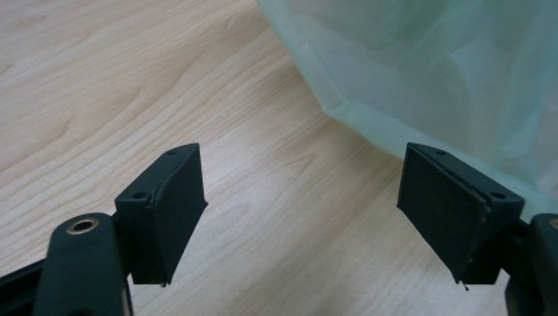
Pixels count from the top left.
further back: the spot at 384,217 or the spot at 199,159: spot at 384,217
depth reading for the spot at 216,179 (m): 0.161
closer: the spot at 433,298 or the spot at 261,123: spot at 433,298
the spot at 433,298 → the spot at 384,217 length (m): 0.040
